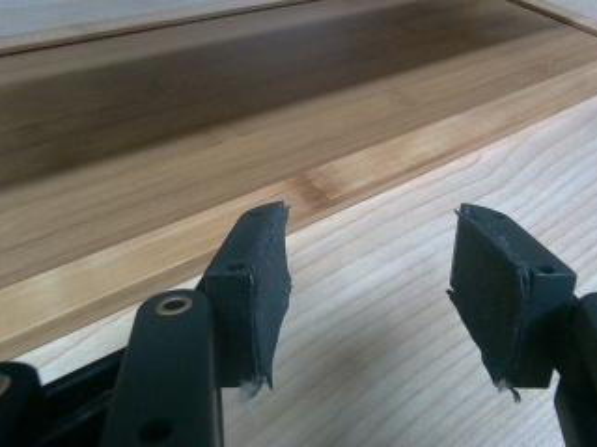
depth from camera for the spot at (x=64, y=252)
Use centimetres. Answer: ~15.3 cm.
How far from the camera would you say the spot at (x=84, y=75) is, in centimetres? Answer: ~23.9 cm.
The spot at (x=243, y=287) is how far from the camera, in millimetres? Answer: ~75 mm.
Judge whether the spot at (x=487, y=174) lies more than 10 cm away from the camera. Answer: Yes.
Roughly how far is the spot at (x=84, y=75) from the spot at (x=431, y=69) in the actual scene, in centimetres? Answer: ~20.7 cm.
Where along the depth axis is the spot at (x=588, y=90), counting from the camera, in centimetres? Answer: ~23.1 cm.
